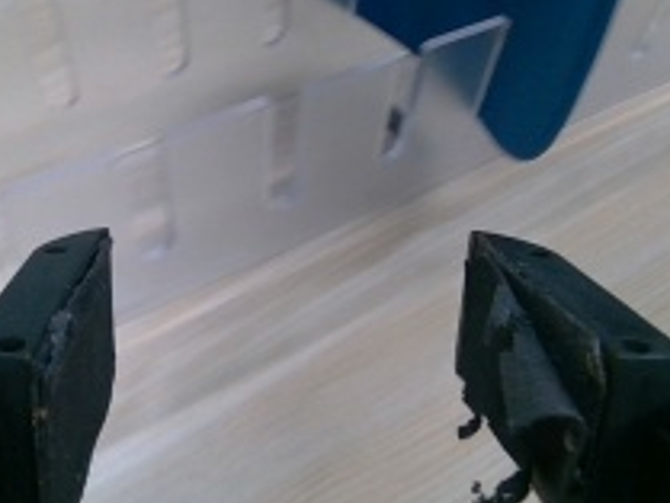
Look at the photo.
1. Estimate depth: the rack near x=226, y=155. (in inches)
I'd say 6.6 in.
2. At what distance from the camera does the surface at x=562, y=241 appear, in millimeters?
244 mm from the camera.
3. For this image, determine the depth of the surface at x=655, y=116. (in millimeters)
Approximately 295 mm.
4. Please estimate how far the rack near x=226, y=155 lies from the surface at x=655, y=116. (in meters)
Roughly 0.200 m.
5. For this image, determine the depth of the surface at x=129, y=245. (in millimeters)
Looks like 169 mm.
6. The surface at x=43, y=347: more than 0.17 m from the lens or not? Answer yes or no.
no
